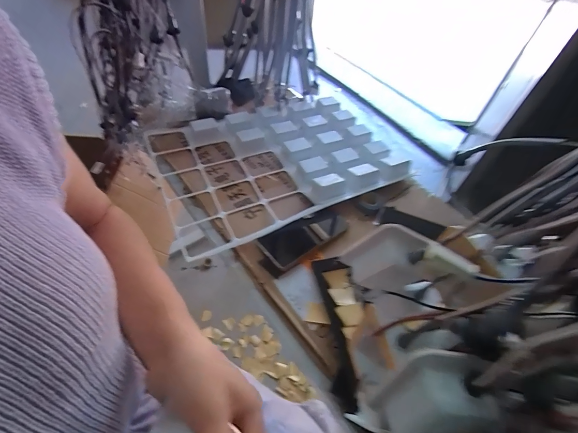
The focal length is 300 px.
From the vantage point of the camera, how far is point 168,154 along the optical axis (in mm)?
623

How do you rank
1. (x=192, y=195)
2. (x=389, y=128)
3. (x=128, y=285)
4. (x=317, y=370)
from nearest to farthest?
(x=128, y=285) → (x=317, y=370) → (x=192, y=195) → (x=389, y=128)

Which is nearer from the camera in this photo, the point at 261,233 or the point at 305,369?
the point at 305,369

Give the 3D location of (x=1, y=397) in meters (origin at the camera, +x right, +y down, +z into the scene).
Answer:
(-0.217, 0.137, 0.226)

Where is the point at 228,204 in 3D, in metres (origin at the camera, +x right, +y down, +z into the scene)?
(-0.114, -0.023, 0.570)

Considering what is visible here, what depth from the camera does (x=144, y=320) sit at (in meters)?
0.27

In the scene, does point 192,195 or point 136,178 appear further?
point 136,178

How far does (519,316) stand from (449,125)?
200.7 centimetres

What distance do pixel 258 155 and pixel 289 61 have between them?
28.7 cm

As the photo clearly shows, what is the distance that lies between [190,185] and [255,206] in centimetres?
13.9

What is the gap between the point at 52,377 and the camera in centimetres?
24.1

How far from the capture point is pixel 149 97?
0.72m

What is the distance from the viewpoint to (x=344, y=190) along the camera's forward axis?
579 mm

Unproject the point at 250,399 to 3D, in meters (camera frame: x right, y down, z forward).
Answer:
(-0.031, 0.145, 0.238)

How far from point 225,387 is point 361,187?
45.0cm

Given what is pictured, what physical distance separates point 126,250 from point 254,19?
23.21 inches

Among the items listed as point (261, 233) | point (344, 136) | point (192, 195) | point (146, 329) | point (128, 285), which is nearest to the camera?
point (146, 329)

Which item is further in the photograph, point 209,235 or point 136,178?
point 136,178

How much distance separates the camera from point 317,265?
499mm

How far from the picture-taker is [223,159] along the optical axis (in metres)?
0.65

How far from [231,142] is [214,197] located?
0.523ft

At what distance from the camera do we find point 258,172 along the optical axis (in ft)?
2.04

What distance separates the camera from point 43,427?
0.766 ft
